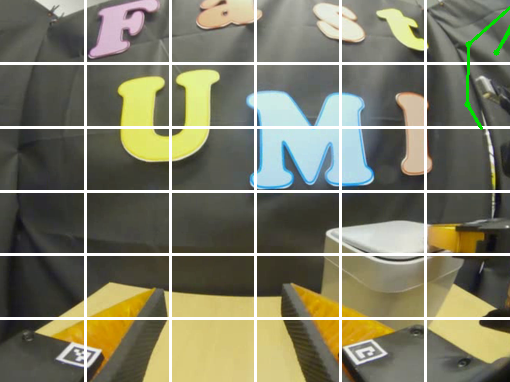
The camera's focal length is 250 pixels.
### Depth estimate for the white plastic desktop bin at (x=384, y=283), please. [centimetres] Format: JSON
{"result_cm": 28.5}

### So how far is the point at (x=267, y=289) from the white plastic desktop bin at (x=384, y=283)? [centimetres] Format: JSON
{"result_cm": 57.1}

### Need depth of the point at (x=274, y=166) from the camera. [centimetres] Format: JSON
{"result_cm": 76.1}

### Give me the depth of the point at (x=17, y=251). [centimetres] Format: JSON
{"result_cm": 68.1}

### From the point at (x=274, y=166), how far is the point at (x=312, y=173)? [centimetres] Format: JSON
{"result_cm": 12.4}

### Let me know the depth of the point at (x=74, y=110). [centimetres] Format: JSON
{"result_cm": 74.2}

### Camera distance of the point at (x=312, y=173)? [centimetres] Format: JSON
{"result_cm": 76.7}

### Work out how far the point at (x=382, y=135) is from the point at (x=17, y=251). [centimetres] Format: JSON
{"result_cm": 158.1}

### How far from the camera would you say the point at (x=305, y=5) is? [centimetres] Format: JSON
{"result_cm": 78.1}

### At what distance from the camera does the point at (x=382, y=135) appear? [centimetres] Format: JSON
{"result_cm": 79.7}

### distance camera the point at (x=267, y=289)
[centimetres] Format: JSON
{"result_cm": 78.7}

